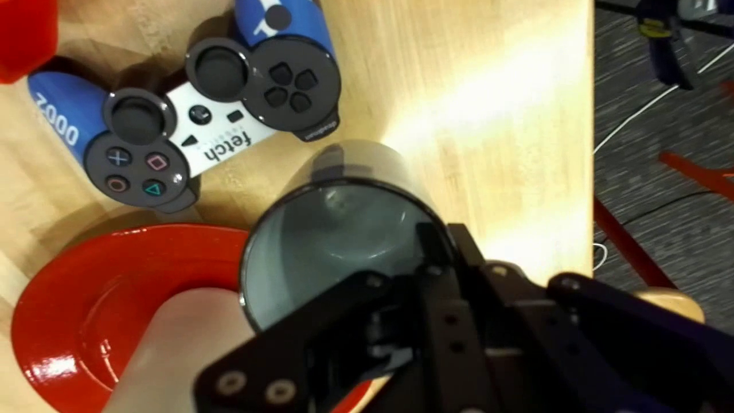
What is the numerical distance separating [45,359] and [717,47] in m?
1.648

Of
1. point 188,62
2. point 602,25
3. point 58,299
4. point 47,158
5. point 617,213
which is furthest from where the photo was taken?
point 617,213

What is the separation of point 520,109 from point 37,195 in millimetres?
298

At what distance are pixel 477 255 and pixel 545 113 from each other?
16.3 cm

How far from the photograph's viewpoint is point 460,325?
0.094 meters

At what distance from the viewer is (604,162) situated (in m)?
1.409

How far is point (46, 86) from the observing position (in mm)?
193

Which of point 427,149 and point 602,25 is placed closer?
point 427,149

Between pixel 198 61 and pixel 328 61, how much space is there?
5.6 centimetres

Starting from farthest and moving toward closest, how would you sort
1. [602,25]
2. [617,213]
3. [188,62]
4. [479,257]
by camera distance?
[617,213] → [602,25] → [188,62] → [479,257]

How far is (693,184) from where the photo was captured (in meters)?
1.483

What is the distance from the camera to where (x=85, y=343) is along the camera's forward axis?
12.05 inches

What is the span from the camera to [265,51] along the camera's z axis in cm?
18.3

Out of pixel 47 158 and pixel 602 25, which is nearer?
pixel 47 158

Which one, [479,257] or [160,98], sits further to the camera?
[160,98]

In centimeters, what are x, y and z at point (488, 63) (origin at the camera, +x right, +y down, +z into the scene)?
(6.9, -8.3, 24.3)

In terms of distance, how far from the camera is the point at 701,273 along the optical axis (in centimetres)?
172.6

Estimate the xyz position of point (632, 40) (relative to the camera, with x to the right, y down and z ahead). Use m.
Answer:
(0.750, -0.475, 1.195)

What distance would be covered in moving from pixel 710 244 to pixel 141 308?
6.584 ft

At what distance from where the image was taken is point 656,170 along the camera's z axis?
1.439 metres

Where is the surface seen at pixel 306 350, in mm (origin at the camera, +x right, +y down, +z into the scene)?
(-14, 31, 92)

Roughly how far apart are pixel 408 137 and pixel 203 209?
0.139m

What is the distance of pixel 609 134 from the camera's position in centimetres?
135.2
